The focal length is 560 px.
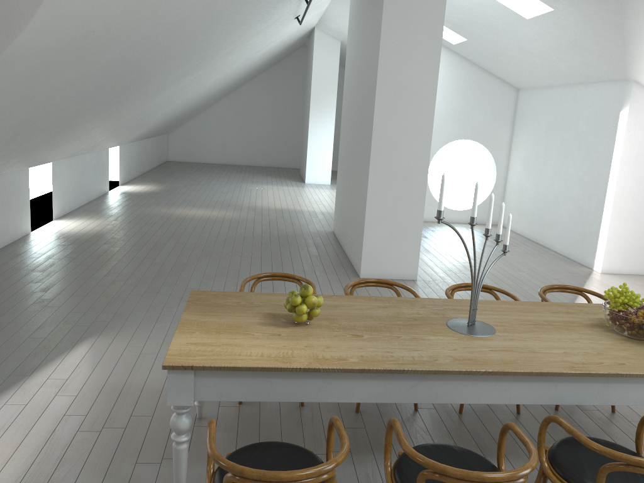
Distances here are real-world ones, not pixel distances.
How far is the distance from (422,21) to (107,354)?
468cm

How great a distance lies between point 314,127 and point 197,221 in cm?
660

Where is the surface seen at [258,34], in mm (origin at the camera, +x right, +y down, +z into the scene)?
(-1060, -3186, 9354)

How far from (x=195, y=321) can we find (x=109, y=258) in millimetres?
4345

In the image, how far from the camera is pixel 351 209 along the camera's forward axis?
753 cm

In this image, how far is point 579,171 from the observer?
8.38 meters

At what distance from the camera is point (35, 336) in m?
4.45

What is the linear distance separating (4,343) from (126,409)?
1466 mm

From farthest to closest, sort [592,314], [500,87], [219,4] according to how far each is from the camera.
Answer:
[500,87]
[219,4]
[592,314]

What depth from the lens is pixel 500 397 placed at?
2.62 meters

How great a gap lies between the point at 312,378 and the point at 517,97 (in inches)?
369

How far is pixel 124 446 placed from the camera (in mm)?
3116

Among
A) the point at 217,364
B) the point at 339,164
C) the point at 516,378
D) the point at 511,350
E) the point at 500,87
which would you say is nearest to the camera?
the point at 217,364

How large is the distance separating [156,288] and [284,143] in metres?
13.9

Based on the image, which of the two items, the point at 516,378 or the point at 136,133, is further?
the point at 136,133

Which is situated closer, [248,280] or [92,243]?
[248,280]

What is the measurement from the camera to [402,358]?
2605 mm

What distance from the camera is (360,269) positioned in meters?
6.70

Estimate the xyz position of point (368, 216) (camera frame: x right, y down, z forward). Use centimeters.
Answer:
(55, -10, 656)

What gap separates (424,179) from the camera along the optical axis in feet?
21.5

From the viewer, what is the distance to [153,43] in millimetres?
5303

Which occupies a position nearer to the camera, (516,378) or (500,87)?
(516,378)

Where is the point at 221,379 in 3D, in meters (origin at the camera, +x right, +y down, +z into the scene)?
(-0.45, 0.68, 2.46)
